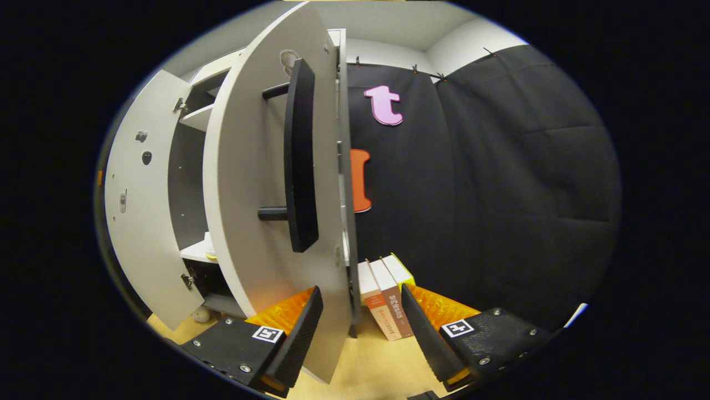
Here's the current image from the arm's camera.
Operator: At what distance from the camera does the spot at pixel (439, 176) appear, in inches?
Robot: 33.9 inches.
Operator: Determine whether the spot at pixel (484, 268) is located at a distance greater than 65 inches from the camera.
Robot: No.
Operator: Camera distance of the spot at pixel (403, 221), in inches?
Robot: 33.9 inches.
Operator: Tell me the distance between the camera and the spot at pixel (379, 315). I need it in inches.
Robot: 14.2 inches.
Operator: Work out how far the spot at pixel (439, 176) is from the spot at pixel (484, 268). I need it in inches.
Robot: 24.4 inches.
